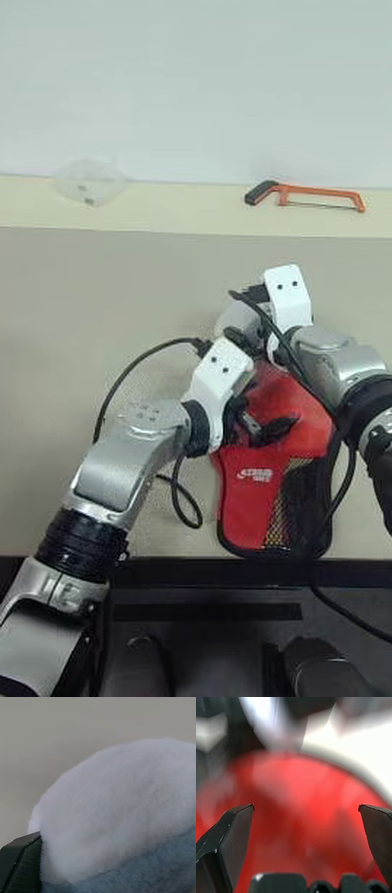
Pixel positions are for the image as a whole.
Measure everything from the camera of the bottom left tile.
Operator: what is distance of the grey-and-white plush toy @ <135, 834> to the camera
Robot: 7.8 cm.
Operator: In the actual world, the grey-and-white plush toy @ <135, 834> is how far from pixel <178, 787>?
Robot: 2.0 cm.
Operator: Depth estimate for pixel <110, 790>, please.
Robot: 8.7 cm.
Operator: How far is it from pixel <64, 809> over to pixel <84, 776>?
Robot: 1.4 cm.
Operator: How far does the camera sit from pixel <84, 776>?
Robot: 9.7 cm.
